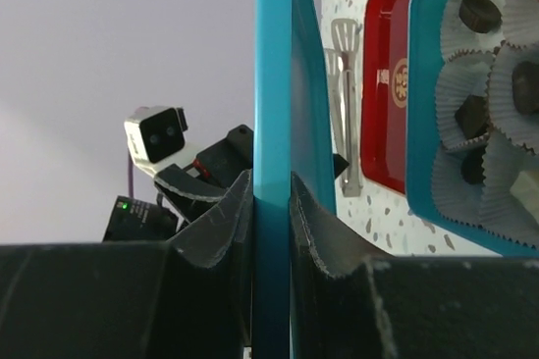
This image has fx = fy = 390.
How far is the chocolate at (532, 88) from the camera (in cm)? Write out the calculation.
Physical span ≈ 3.2 cm
Edge pixels: (532, 62), (532, 114)
Span in pixels = 114 - 62 = 52 px
Depth = focal length * physical span / span in pixels = 390 * 3.2 / 52 = 24.0 cm
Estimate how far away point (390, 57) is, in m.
0.474
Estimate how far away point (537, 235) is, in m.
0.229
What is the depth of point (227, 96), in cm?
84.0
